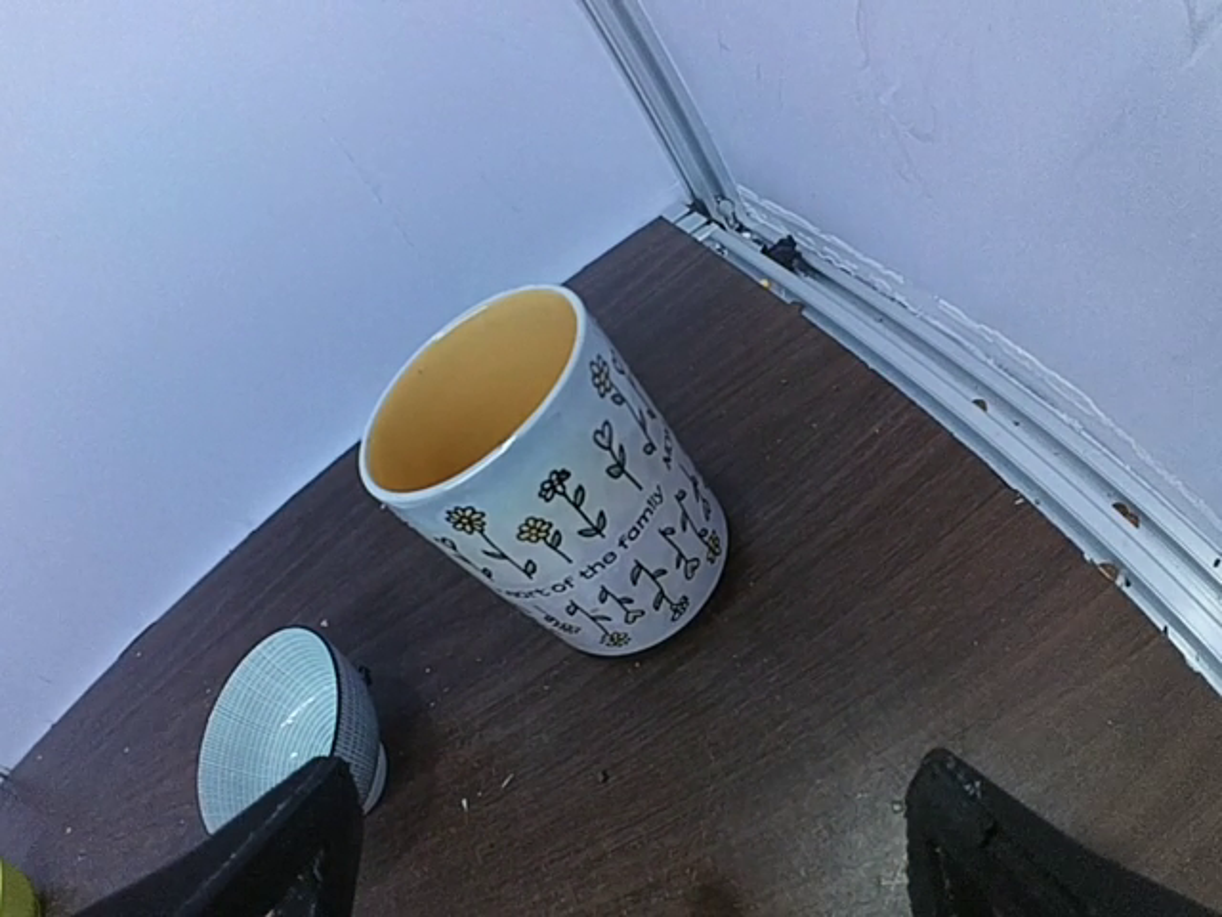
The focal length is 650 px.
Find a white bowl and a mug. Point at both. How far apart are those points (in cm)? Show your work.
White bowl: at (294, 705), depth ~ 28.3 cm
Mug: at (516, 444), depth ~ 16.5 cm
Gap in the image plane ~ 19.0 cm
Depth gap = 28.3 - 16.5 = 11.8 cm
Straight-line distance = sqrt(gap in the image plane**2 + depth gap**2) = sqrt(19.0**2 + 11.8**2) = 22.4 cm
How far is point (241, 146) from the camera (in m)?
0.360
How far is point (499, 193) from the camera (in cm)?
44.5
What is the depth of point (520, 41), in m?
0.387
